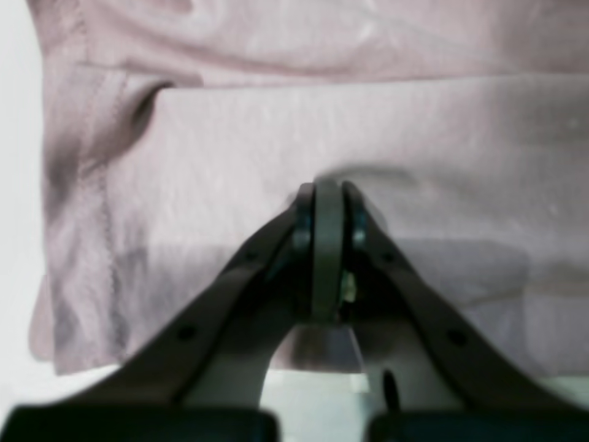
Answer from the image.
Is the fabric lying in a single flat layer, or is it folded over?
It is at least partly folded over, with some wrinkles.
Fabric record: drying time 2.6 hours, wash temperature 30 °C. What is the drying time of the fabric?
The fabric's drying time is 2.6 hours.
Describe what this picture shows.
A pale pinkish-grey piece of fabric lies on a white surface, with a dark gripper reaching over it from the bottom of the view.
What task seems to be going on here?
The gripper seems to be handling the fabric, perhaps to fold or unfold it.
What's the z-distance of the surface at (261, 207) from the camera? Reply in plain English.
That's 0.129m.
